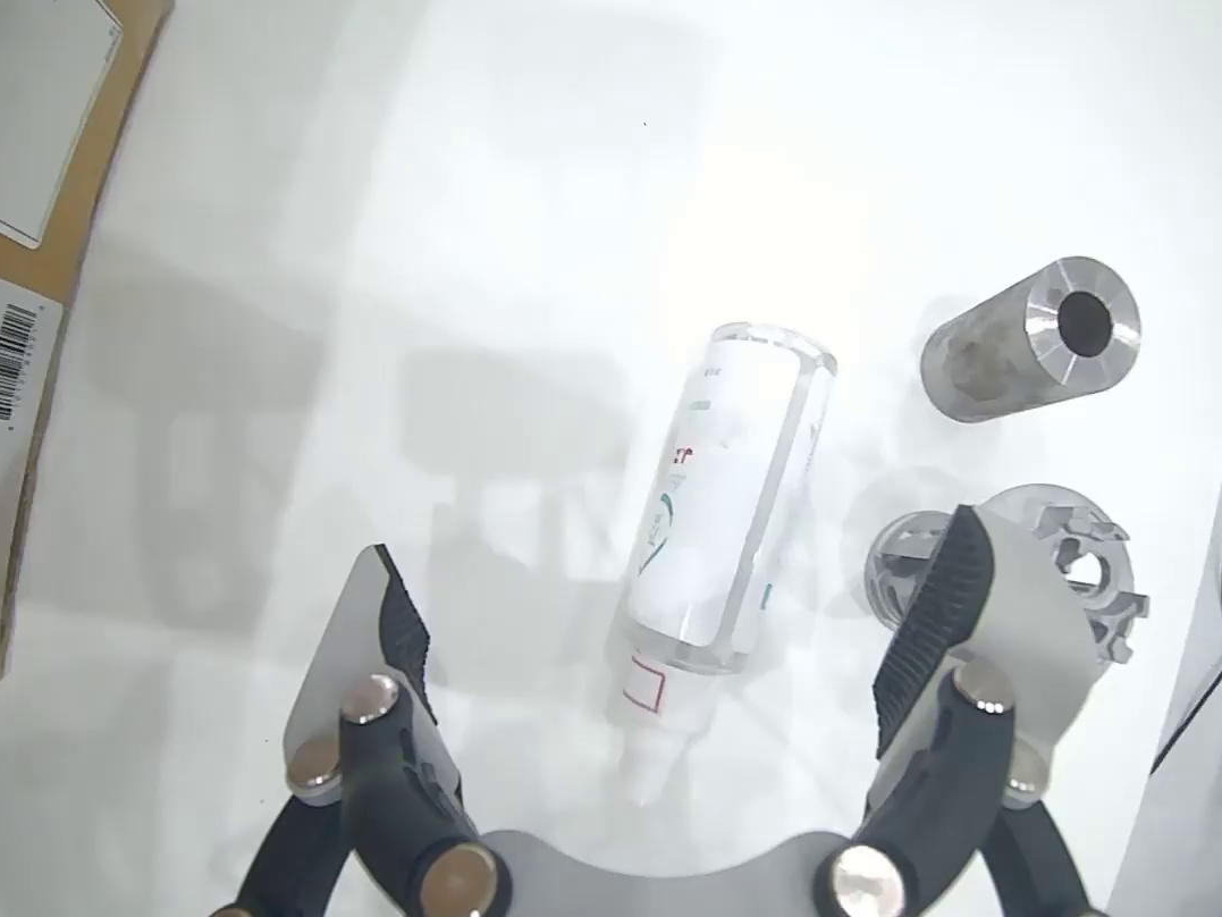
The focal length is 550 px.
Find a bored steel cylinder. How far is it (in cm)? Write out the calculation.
Location: (1025, 351)
Edges: (1000, 292), (1062, 401)
Span in the image = sqrt((1062 - 1000)^2 + (401 - 292)^2) = 125 px
Real span: about 3.5 cm
Distance = focal length * real span / span in the image = 550 * 3.5 / 125 = 15.4 cm
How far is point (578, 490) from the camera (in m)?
0.177
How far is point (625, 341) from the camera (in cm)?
17.8
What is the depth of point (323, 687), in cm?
8.6
